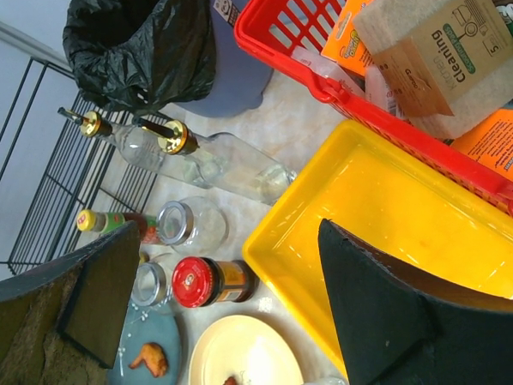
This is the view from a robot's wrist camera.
Query: The red-labelled container @ [285, 9] stays put; if you carried the red-lidded jar @ [202, 281] there, would you move it right or left across the image?
Result: Right
Query: Tell me whether the yellow tray @ [361, 183] needs to go down or up in the image to reach the red-lidded jar @ [202, 281].
Result: Down
Query: Judging by the photo, is the yellow tray @ [361, 183] more to the left or more to the right than the bottle @ [230, 164]?
Result: Right
Query: After a forward step of 720 mm, would the gripper's fingertips sit beyond the red-labelled container @ [285, 9]? Write 1 for yes and 0 for no.
Result: 1
Query: To bring the red-labelled container @ [285, 9] over to the red-lidded jar @ [202, 281], does the robot need to move it down or up in the image?
Result: Down
Query: is the bottle @ [230, 164] down or up from the red-labelled container @ [285, 9] in the frame
Result: Down
